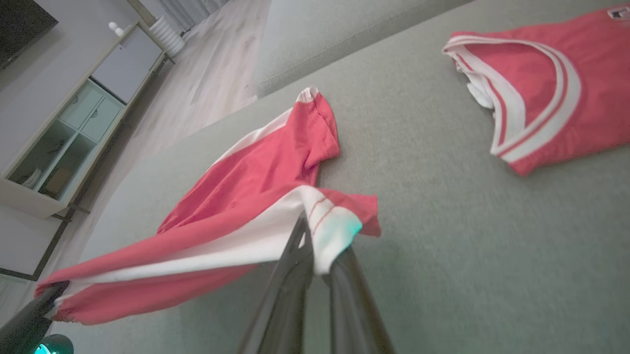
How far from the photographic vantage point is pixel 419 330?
0.187 m

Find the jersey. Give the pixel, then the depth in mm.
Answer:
(531, 99), 190 mm

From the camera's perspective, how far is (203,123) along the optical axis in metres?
1.485

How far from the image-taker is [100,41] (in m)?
2.243

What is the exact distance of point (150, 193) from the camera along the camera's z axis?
0.488m

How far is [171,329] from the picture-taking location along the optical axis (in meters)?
0.304

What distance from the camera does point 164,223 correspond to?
1.107ft

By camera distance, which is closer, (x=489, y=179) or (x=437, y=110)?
(x=489, y=179)

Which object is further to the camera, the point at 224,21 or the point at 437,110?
the point at 224,21

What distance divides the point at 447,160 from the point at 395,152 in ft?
0.167

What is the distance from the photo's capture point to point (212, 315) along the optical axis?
0.924 feet

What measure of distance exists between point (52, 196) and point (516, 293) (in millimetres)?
2388

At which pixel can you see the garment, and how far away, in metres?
(256, 182), 0.320 metres

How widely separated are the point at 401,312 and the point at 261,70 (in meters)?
0.643

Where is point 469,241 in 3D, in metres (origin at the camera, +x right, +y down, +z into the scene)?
(0.124, 0.036, 0.194)

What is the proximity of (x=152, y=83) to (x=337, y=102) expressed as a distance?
126.91 inches

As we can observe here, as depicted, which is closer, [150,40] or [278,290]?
[278,290]

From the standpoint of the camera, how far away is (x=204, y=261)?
15.0 centimetres

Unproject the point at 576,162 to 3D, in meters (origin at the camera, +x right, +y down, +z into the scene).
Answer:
(0.207, -0.027, 0.183)
